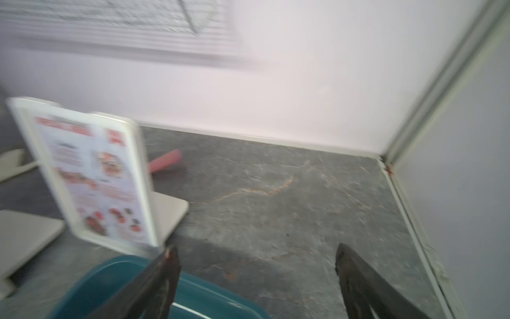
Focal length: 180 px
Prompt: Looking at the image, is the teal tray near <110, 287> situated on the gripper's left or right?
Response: left

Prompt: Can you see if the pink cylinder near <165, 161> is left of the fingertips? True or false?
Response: true

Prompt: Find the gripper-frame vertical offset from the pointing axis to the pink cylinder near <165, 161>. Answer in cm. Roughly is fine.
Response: down by 10

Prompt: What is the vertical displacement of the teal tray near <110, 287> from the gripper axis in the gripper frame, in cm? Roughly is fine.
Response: down by 15

